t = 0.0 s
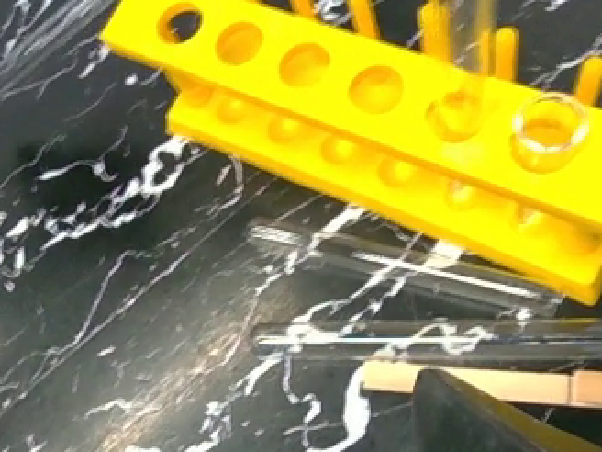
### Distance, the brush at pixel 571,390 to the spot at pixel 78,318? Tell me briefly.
The distance is about 24.7 cm.

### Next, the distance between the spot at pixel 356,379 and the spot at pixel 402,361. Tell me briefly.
Around 2.3 cm.

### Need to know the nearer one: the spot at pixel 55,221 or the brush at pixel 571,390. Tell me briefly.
I'd say the brush at pixel 571,390.

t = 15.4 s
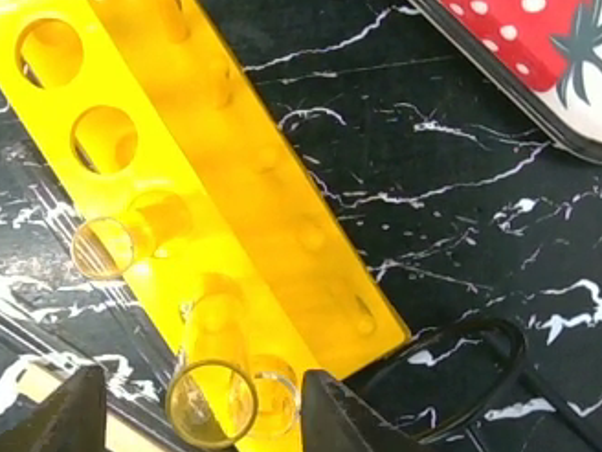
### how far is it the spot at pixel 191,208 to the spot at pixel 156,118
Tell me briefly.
I get 3.0 cm.

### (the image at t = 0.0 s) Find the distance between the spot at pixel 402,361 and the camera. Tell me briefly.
Its depth is about 33.7 cm.

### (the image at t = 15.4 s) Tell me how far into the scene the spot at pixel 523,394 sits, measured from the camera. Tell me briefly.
Roughly 33.9 cm from the viewpoint.

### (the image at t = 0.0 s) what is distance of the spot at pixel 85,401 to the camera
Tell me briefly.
About 36.5 cm from the camera.

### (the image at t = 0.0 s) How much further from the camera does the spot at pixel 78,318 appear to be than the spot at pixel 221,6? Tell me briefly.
The spot at pixel 78,318 is farther by 6.7 cm.

